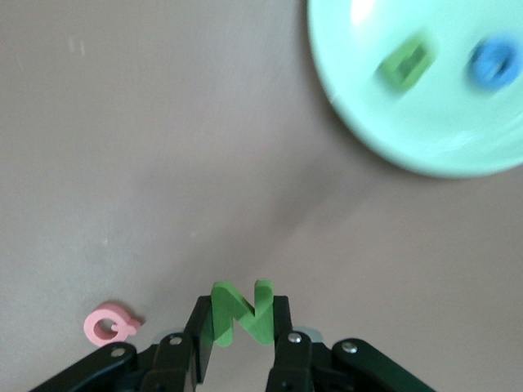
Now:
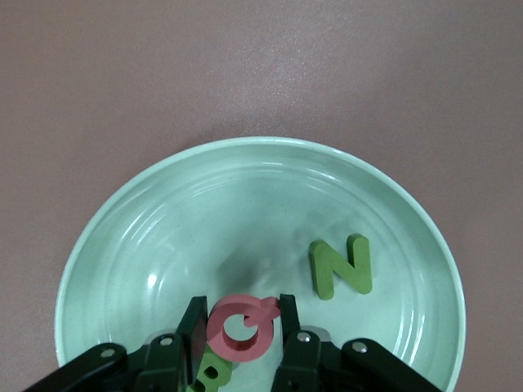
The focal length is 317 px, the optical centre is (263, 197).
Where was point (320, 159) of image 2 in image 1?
out of view
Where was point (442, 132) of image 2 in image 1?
out of view
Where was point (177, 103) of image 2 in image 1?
out of view
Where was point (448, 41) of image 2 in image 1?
out of view
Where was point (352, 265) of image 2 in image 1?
out of view
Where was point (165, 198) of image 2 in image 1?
out of view
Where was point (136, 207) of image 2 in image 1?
out of view
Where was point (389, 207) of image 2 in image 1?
out of view
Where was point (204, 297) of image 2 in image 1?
on the gripper
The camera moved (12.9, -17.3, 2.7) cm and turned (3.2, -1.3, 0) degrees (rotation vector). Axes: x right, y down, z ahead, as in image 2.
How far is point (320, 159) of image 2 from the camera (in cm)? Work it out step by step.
In image 1: out of view, so can't triangulate
Depth ≈ 14.5 cm
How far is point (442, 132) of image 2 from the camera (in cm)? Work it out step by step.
In image 1: out of view, so can't triangulate
Depth ≈ 16.3 cm
